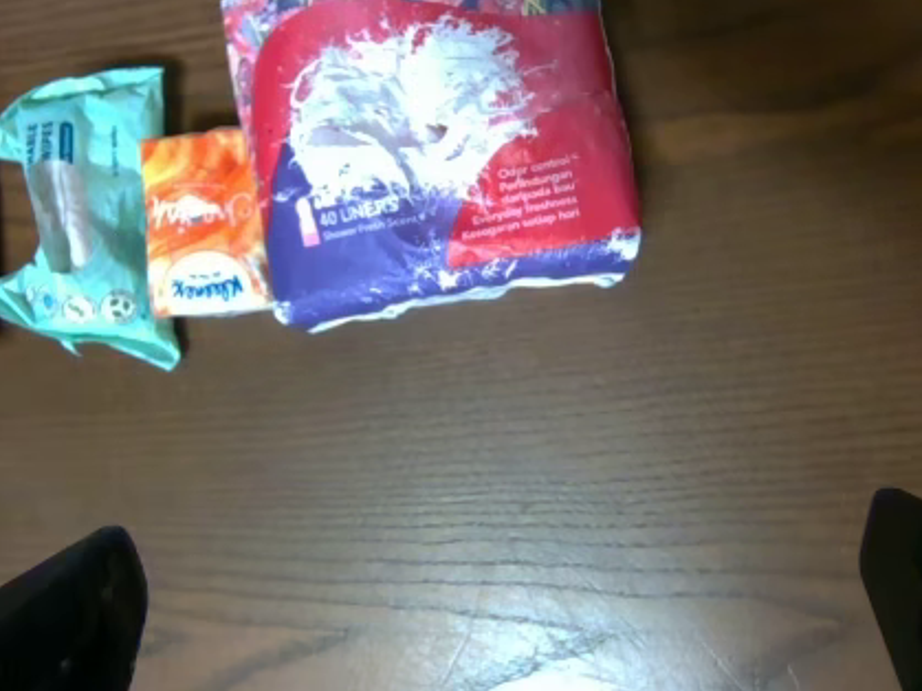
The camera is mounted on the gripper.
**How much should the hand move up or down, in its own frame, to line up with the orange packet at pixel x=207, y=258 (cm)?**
2.5 centimetres down

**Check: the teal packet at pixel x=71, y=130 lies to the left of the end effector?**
Yes

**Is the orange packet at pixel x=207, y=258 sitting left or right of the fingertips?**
Left

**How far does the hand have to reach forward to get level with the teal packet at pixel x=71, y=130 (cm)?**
21.6 centimetres

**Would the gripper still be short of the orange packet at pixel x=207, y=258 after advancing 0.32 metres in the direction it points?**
No

